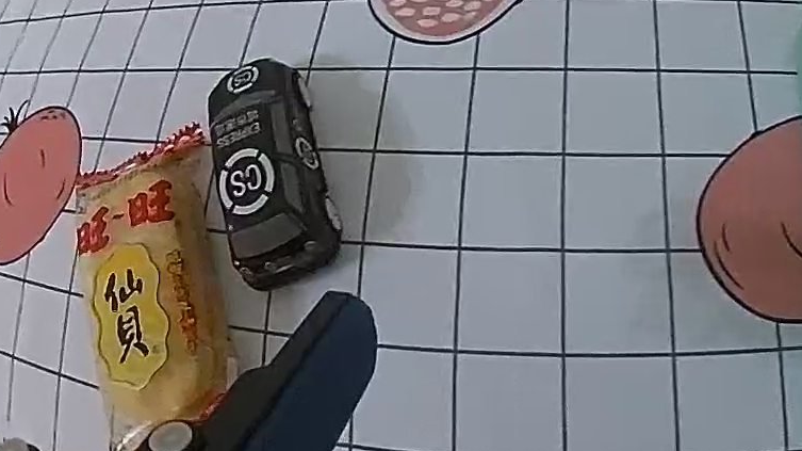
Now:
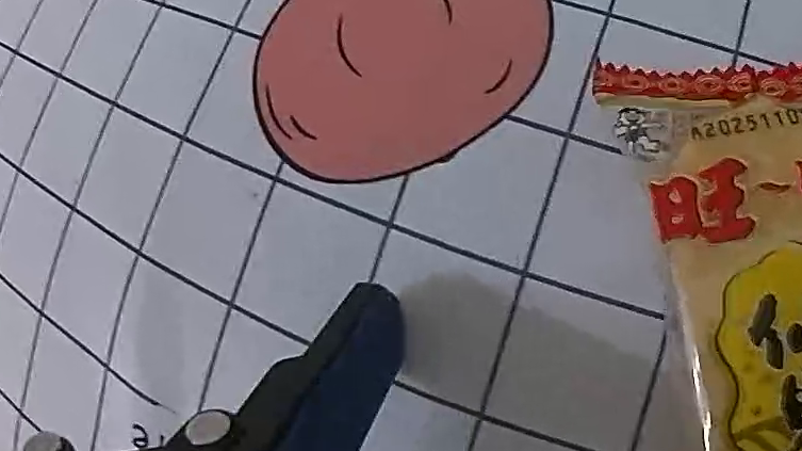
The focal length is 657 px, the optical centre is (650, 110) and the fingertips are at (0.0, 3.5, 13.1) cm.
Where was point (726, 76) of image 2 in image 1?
[136, 159]
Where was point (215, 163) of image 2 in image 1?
out of view
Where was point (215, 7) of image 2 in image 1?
out of view
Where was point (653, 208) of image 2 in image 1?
[76, 236]
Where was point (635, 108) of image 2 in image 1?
[86, 191]
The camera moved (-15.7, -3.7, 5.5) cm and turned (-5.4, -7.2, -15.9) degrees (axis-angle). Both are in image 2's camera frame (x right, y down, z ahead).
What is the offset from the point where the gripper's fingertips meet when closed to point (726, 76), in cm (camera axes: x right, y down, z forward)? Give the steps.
Same point in image 1: (136, 159)
Lens distortion: too large to triangulate
Depth: about 12.3 cm
Right of the camera = (x - centre x) * depth / focal length = (726 - 650) * 12.3 / 657 = 1.4 cm
Down from the camera = (y - centre y) * depth / focal length = (76 - 110) * 12.3 / 657 = -0.6 cm
Offset = (right, down, depth) - fingertips = (1.4, -0.6, 12.3) - (0.0, 3.5, 13.1) = (1.4, -4.1, -0.8) cm
Between the fingers? no
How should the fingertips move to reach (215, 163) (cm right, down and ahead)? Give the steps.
Same point in image 1: out of view, so can't triangulate
Depth: about 11.9 cm
Right of the camera: about -9.4 cm
Down from the camera: about 1.2 cm
Offset = (right, down, depth) - fingertips = (-9.4, 1.2, 11.9) - (0.0, 3.5, 13.1) = (-9.4, -2.3, -1.2) cm
Between the fingers? no
